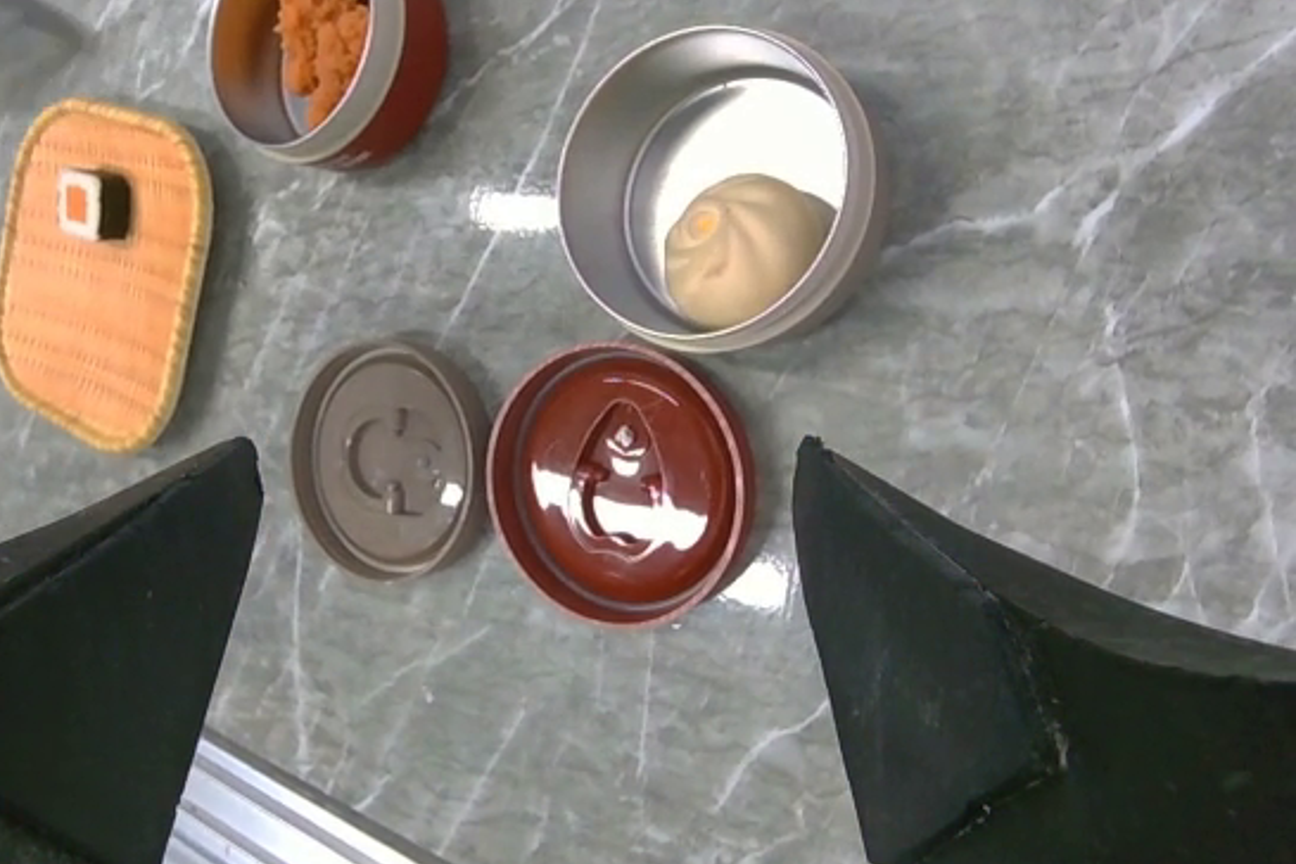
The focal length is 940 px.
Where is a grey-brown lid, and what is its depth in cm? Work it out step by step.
Pixel: (390, 456)
Endpoints: (389, 340), (389, 577)
Size in the image = 577 - 340 = 237 px
Physical size ≈ 11.6 cm
Depth = focal length × physical size / size in the image = 940 × 11.6 / 237 = 46.0 cm
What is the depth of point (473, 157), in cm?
44.1
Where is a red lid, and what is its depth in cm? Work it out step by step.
Pixel: (620, 485)
Endpoints: (621, 345), (621, 625)
Size in the image = 625 - 345 = 280 px
Physical size ≈ 11.5 cm
Depth = focal length × physical size / size in the image = 940 × 11.5 / 280 = 38.6 cm
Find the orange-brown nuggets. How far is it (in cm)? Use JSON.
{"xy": [319, 22], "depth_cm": 44.4}
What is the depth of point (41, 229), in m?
0.603
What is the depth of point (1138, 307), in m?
0.301
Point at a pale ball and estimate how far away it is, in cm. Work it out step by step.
Pixel: (746, 231)
Endpoints: (678, 309), (797, 190)
Size in the image = √((797 - 678)² + (309 - 190)²) = 168 px
Physical size ≈ 5.8 cm
Depth = focal length × physical size / size in the image = 940 × 5.8 / 168 = 32.5 cm
